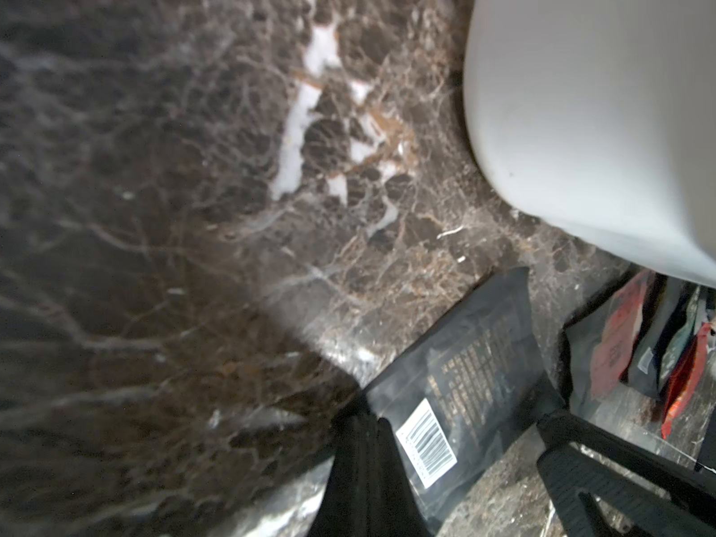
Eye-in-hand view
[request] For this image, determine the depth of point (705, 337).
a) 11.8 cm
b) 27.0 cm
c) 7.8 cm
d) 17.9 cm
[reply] b
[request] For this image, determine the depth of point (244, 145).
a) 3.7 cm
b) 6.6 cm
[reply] b
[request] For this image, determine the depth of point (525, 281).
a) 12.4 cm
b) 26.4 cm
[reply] a
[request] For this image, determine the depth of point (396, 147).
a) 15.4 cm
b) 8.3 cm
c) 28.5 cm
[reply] b
